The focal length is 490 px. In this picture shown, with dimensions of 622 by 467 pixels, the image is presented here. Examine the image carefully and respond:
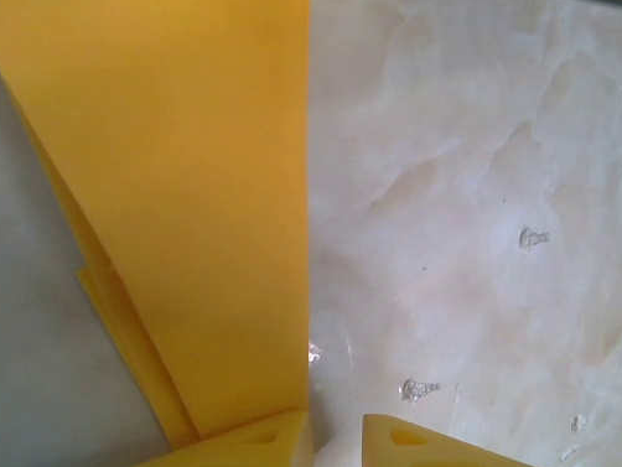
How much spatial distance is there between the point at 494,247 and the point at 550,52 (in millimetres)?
54

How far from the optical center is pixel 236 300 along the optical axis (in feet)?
0.267

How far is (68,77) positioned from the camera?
0.217 feet

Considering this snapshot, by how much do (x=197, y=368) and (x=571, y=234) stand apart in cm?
11.6

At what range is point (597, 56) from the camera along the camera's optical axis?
14.1 centimetres

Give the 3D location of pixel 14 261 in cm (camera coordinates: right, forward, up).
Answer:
(-3.9, 6.5, -0.4)

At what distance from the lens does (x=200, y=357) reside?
0.079 meters

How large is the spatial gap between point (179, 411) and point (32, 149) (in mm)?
45

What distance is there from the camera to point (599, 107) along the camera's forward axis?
0.143 m

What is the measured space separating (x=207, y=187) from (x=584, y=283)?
12.5 cm

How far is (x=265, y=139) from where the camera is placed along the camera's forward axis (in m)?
0.082

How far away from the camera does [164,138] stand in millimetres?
73

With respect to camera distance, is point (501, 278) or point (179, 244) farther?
point (501, 278)

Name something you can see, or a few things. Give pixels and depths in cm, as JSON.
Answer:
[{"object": "paper", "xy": [190, 180], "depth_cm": 7.6}]

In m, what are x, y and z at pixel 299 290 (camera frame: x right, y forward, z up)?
(-0.002, 0.088, -0.010)

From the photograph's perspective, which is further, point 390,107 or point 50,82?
point 390,107

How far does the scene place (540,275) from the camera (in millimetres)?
134

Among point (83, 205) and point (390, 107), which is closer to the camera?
point (83, 205)
